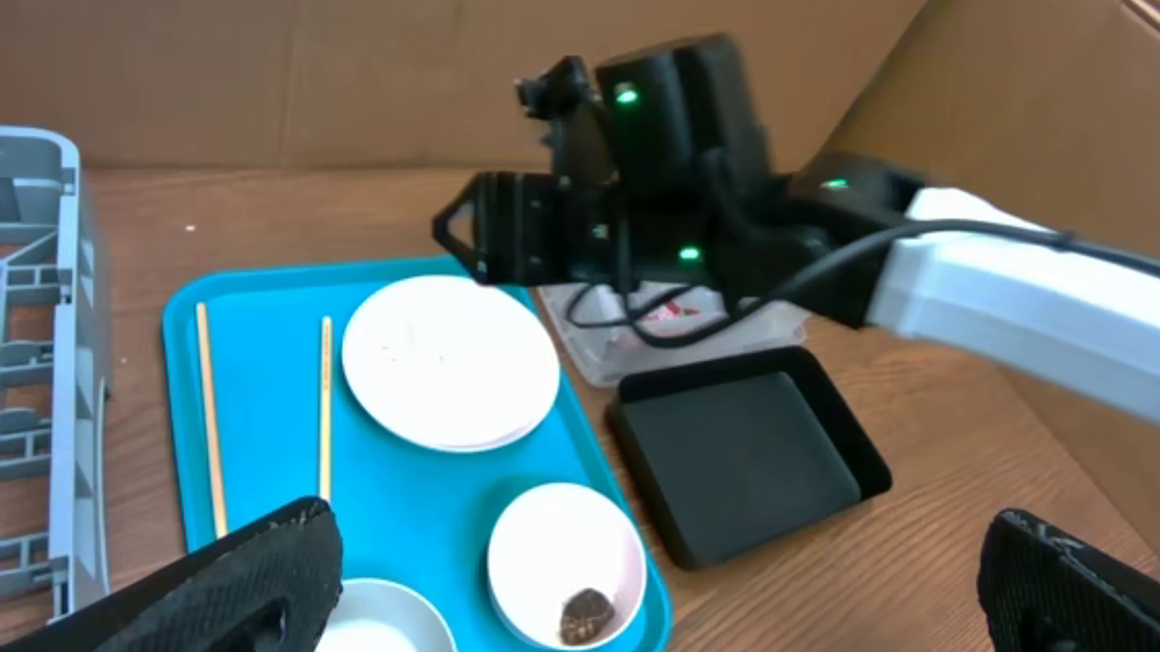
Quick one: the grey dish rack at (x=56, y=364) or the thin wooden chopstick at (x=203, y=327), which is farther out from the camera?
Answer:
thin wooden chopstick
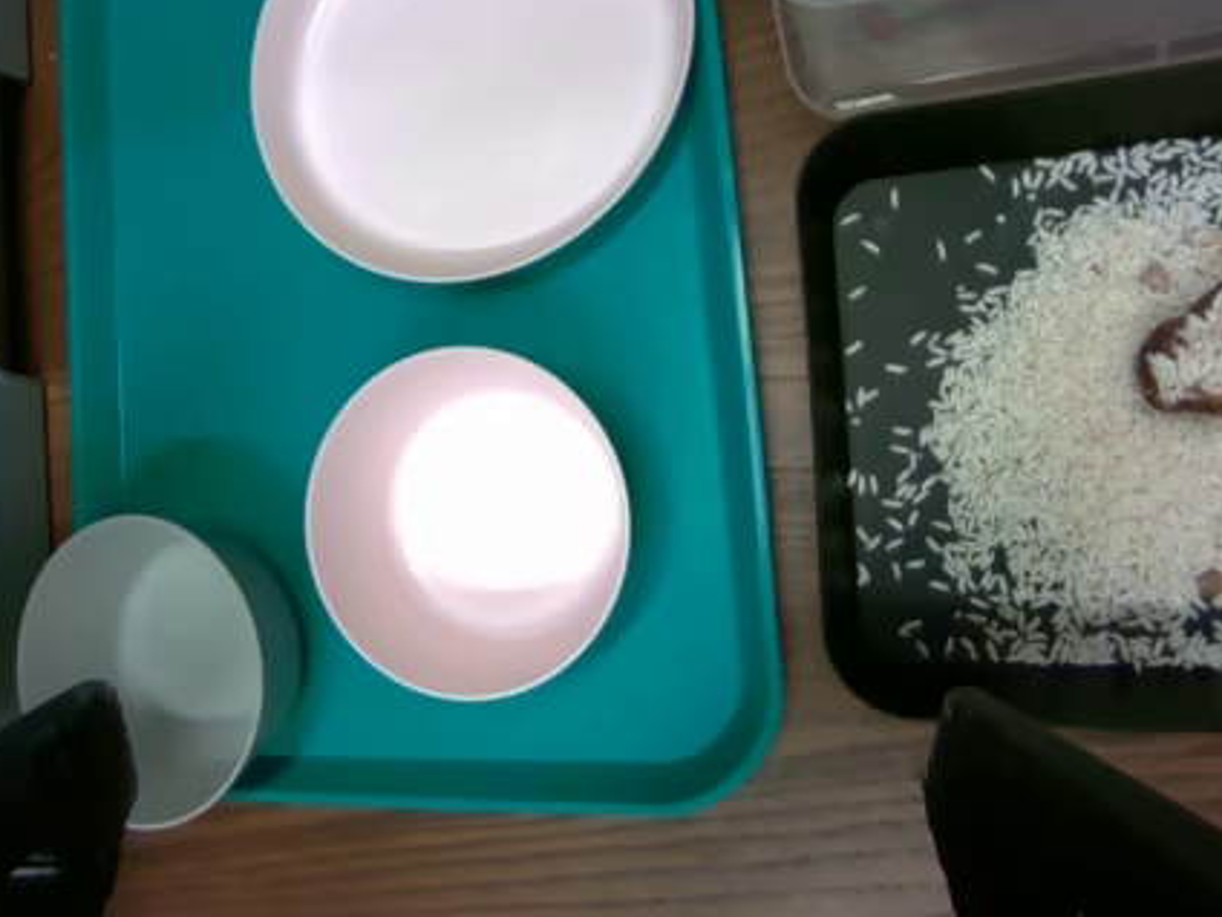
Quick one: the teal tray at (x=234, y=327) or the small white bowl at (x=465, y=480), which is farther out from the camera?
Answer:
teal tray
